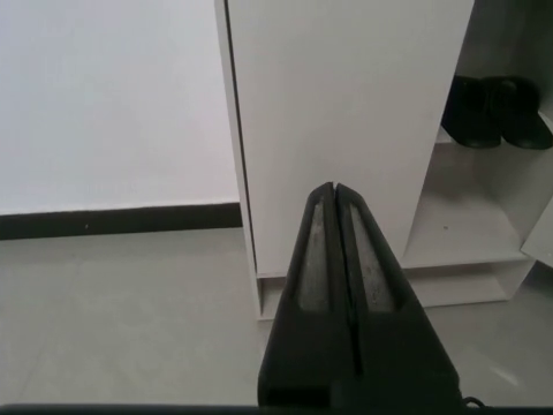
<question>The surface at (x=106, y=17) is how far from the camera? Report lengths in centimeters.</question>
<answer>57.7</answer>
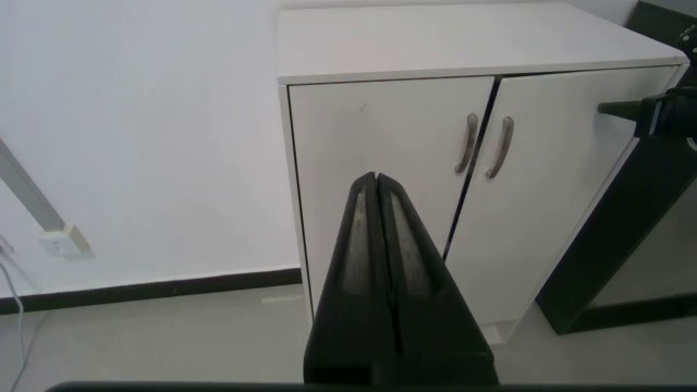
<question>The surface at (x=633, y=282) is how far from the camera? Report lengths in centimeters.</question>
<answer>77.0</answer>
